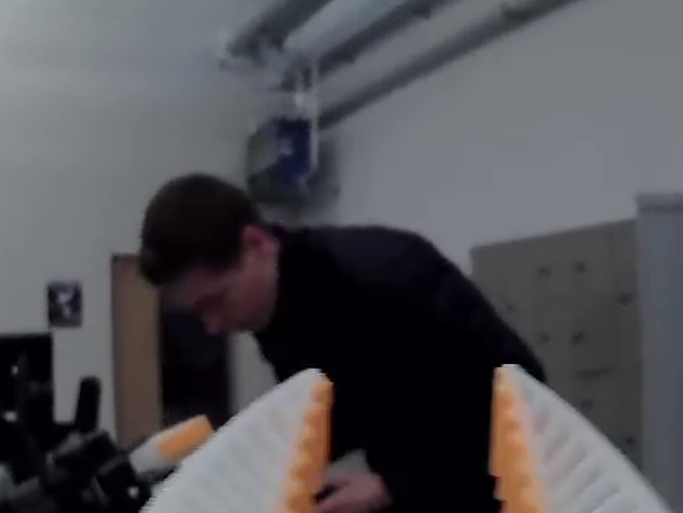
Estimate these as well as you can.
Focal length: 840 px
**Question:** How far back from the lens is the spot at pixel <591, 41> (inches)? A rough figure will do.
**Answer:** approximately 200 inches

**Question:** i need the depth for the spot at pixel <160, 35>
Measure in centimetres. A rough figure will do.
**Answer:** approximately 725 centimetres

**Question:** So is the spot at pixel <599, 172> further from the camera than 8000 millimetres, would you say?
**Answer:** nope

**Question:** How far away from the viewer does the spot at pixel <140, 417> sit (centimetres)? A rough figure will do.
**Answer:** approximately 735 centimetres

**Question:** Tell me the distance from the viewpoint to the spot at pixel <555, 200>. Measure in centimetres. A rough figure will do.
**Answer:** approximately 545 centimetres

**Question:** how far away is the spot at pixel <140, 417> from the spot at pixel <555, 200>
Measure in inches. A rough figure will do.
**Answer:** approximately 167 inches

